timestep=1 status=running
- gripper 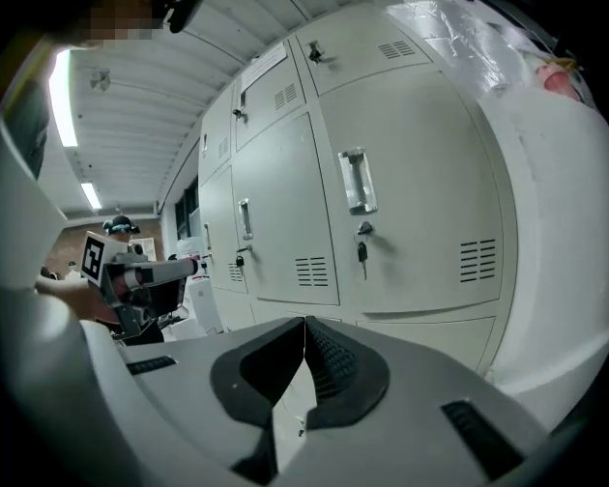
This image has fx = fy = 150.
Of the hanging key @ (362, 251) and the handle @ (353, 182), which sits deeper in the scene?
handle
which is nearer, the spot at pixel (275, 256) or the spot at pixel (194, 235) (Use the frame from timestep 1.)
spot at pixel (275, 256)
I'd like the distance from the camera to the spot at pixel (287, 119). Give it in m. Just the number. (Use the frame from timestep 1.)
0.282
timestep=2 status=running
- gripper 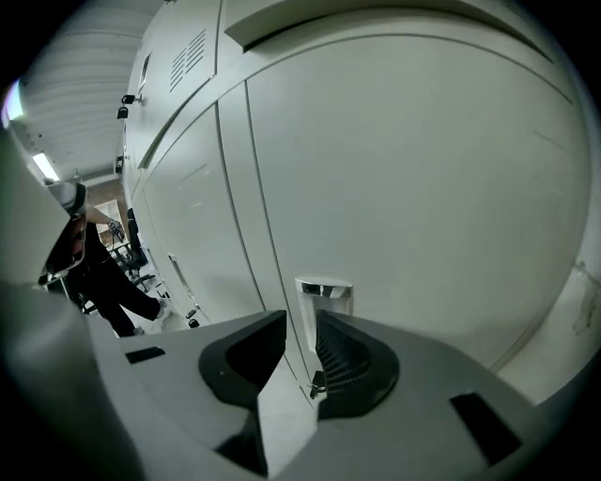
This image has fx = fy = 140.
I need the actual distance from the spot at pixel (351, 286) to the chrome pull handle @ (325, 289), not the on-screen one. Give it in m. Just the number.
0.018
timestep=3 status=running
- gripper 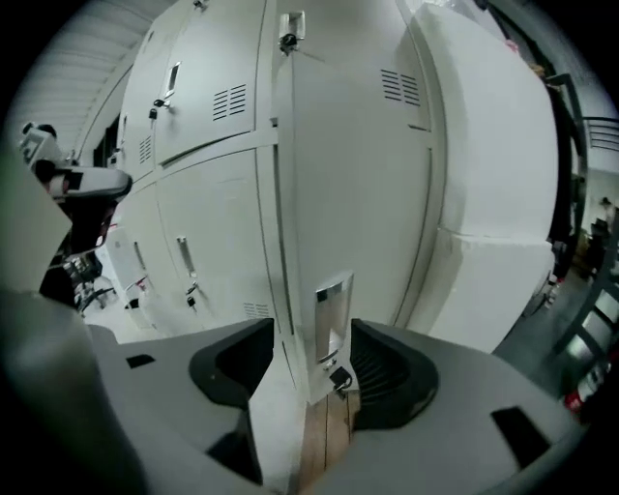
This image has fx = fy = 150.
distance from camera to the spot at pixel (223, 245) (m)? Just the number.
0.271
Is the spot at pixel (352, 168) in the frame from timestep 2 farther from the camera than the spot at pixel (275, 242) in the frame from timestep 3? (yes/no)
no
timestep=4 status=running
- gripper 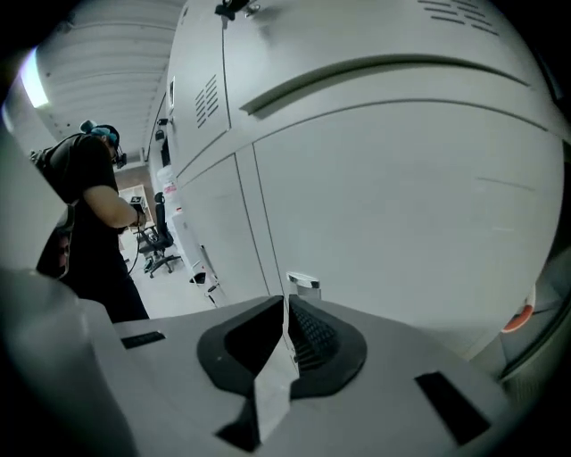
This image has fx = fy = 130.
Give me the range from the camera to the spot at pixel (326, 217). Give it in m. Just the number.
0.102
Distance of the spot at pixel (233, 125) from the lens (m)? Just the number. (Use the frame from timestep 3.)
0.188
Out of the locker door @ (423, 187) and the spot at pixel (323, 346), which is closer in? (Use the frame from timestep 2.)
locker door @ (423, 187)
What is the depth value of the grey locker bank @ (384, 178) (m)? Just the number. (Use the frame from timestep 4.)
0.070
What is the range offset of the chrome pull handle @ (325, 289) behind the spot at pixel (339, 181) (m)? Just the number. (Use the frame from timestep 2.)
0.027
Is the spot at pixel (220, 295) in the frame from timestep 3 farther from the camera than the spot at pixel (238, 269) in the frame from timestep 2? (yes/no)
yes
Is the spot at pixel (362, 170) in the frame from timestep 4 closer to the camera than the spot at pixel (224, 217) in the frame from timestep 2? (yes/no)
yes
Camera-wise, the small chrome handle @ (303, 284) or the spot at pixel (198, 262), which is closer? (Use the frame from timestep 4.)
small chrome handle @ (303, 284)
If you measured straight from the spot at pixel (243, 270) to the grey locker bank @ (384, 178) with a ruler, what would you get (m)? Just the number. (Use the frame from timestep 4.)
0.221
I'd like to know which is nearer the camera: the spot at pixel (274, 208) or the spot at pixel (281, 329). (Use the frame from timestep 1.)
spot at pixel (281, 329)
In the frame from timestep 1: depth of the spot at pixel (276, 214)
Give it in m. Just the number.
0.320
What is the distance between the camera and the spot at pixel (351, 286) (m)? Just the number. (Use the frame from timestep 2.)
0.084
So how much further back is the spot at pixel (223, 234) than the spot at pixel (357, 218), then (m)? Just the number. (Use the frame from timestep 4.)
0.118
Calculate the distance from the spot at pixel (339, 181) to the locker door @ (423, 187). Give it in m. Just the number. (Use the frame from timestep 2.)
0.040
